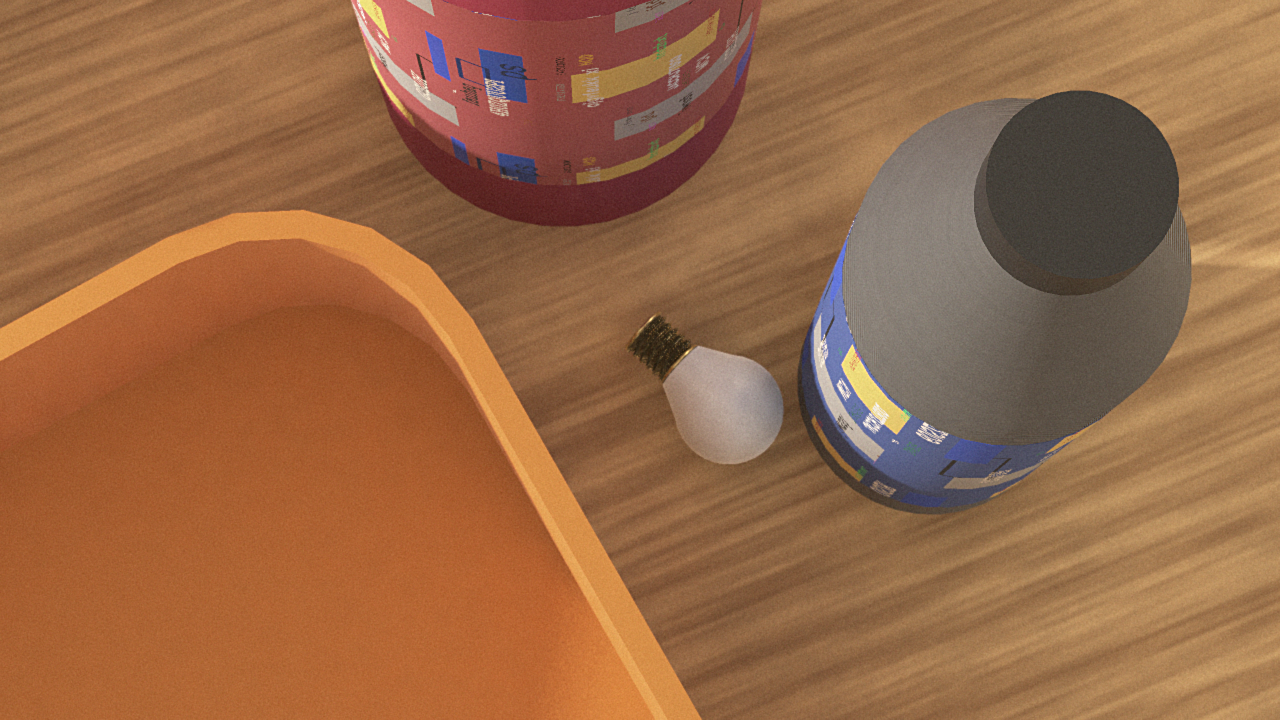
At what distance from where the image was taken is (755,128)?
58.1 centimetres

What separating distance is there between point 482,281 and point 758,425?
0.075 m

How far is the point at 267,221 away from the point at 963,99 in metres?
0.174

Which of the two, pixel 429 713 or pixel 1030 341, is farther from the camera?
pixel 429 713

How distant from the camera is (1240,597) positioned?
563 millimetres

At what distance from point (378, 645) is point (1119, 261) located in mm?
232

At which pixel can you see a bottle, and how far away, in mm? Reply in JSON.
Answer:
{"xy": [995, 298], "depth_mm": 408}

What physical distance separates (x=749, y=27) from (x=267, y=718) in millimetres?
187

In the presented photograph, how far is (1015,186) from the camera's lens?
384 mm

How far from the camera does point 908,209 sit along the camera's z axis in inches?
16.76

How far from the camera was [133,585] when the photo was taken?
0.557 metres

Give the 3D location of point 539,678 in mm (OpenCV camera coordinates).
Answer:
(-22, 71, 555)

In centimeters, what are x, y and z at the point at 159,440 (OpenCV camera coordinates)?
(-10.9, 1.8, 56.3)

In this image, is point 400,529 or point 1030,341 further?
point 400,529

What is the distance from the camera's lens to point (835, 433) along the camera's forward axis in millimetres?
530

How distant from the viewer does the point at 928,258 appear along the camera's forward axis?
41.8 centimetres

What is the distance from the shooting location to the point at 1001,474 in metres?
0.499

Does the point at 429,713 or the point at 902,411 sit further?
the point at 429,713
